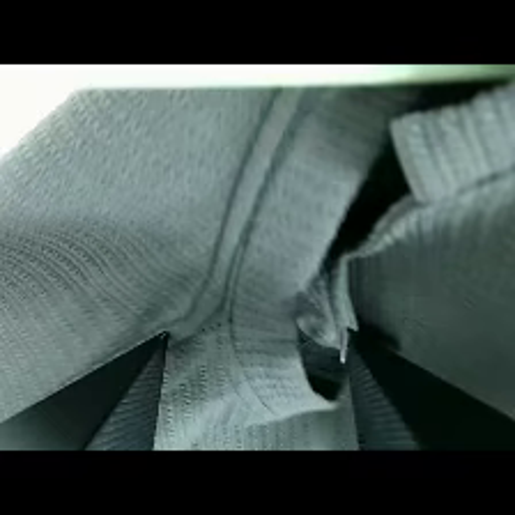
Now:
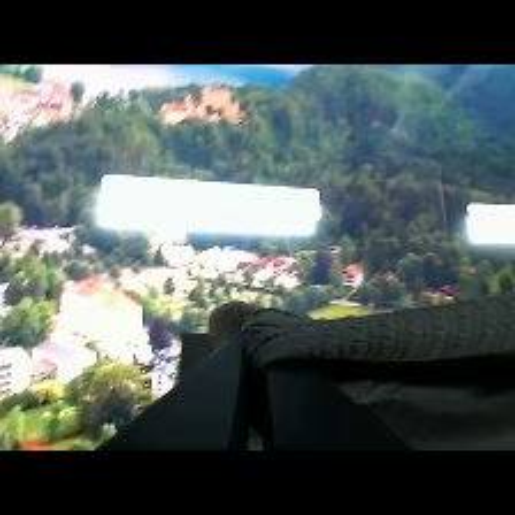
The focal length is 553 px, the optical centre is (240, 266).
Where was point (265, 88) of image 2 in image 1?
out of view
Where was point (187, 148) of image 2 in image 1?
out of view
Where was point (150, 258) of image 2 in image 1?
out of view
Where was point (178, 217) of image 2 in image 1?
out of view
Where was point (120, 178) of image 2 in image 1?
out of view
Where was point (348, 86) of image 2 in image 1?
out of view
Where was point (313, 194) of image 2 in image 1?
out of view
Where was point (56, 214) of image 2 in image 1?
out of view
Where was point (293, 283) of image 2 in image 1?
out of view
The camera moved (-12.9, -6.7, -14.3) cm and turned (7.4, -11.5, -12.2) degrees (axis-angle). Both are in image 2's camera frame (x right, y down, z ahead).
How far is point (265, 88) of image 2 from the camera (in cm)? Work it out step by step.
In image 1: out of view, so can't triangulate
Depth by eye ≈ 51.8 cm
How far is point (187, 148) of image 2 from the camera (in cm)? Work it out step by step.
In image 1: out of view, so can't triangulate
Depth by eye ≈ 48.0 cm
